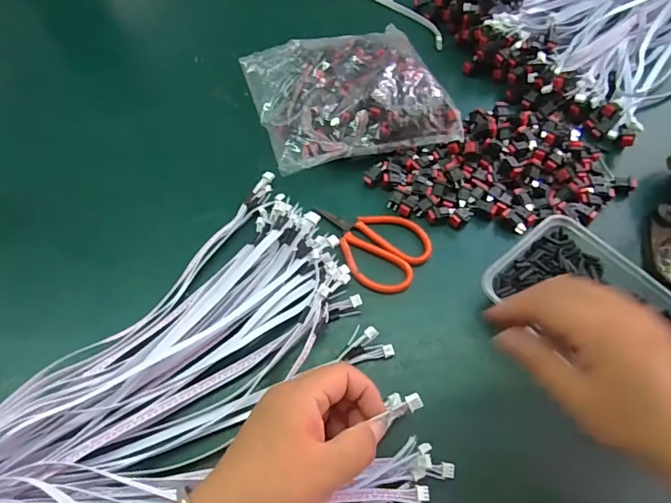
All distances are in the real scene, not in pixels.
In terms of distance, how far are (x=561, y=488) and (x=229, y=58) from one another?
54.3 centimetres

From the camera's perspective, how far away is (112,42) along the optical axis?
1.844ft

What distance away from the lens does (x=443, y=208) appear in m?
0.421

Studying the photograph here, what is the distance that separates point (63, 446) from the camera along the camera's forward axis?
30.8 centimetres

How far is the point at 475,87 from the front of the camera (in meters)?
0.523

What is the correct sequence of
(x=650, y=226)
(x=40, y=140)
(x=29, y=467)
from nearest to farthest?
(x=29, y=467)
(x=650, y=226)
(x=40, y=140)

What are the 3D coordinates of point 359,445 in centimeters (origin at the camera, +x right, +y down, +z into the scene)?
(1.3, 11.0, 25.2)

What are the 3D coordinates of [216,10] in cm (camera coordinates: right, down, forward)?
(-15.5, -31.5, 58.2)

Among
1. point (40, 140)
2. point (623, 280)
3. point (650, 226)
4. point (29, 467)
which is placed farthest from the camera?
point (40, 140)

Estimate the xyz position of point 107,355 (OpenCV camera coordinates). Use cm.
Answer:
(-17.5, 8.0, 34.3)

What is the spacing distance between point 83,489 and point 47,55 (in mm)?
510

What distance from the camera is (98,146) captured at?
0.490m

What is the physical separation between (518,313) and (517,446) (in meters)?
0.133

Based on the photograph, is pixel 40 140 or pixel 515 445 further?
pixel 40 140

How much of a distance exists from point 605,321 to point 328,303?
20.6cm

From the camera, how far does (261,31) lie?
22.35 inches

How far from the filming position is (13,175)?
45.8cm

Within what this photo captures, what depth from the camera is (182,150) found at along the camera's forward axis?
0.497 metres

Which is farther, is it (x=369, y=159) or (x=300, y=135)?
(x=369, y=159)

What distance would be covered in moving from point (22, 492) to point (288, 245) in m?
0.249

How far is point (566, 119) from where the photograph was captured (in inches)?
18.75

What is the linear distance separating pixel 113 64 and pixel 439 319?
1.608 feet
